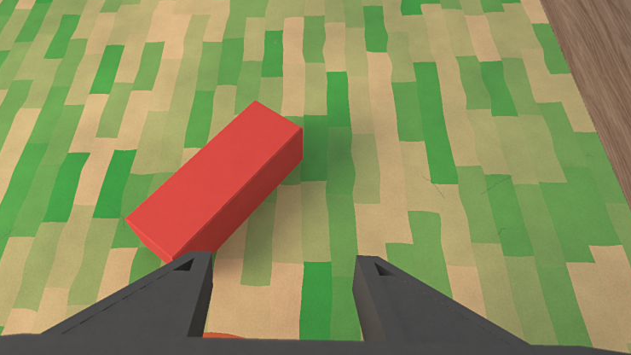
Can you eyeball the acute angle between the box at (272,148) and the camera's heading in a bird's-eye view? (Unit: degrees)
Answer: 35 degrees
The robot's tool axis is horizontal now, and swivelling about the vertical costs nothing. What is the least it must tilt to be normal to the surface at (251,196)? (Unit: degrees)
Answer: 0 degrees
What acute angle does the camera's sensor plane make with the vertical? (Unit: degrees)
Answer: 57 degrees
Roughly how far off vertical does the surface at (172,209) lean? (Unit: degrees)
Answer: 90 degrees
